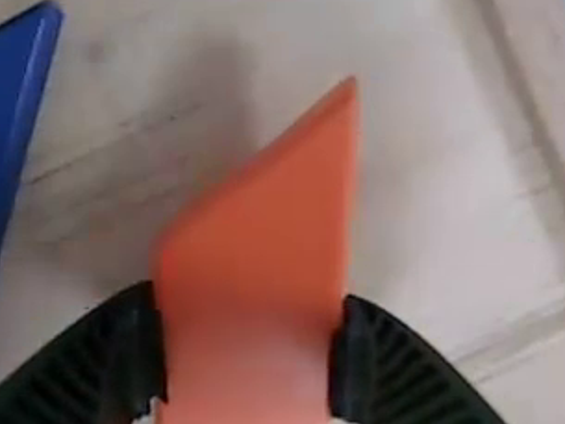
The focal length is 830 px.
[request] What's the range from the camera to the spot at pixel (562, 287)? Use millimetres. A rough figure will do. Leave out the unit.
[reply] 140
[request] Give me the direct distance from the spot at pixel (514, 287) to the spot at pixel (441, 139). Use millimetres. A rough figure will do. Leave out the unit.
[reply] 28
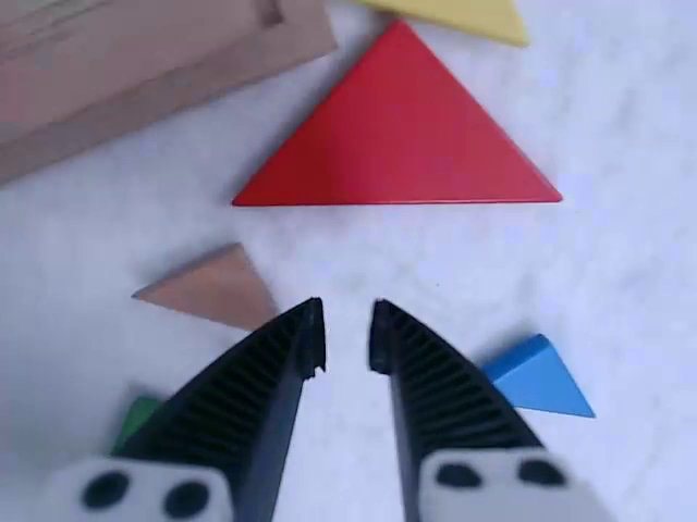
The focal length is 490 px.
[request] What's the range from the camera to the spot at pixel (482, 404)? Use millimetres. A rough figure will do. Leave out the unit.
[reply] 94
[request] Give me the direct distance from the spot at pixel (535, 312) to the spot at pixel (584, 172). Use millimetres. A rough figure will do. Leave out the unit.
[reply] 46
